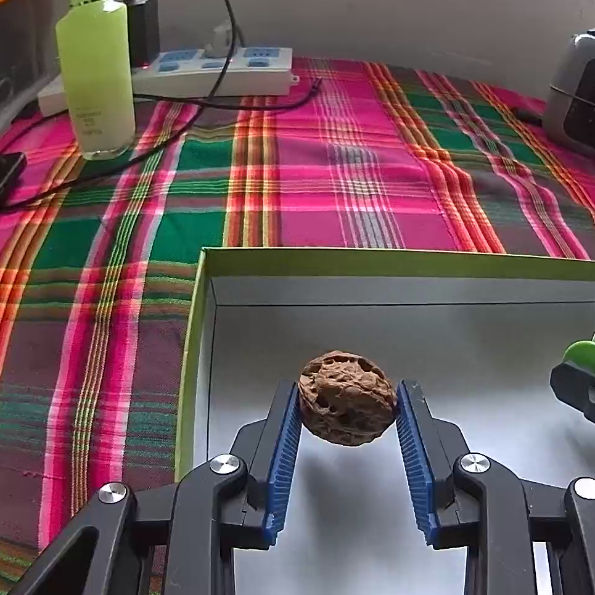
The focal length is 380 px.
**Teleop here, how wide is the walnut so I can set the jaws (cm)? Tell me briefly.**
It measures about 2.7 centimeters.

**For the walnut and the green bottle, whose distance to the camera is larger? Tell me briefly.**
The farther one is the green bottle.

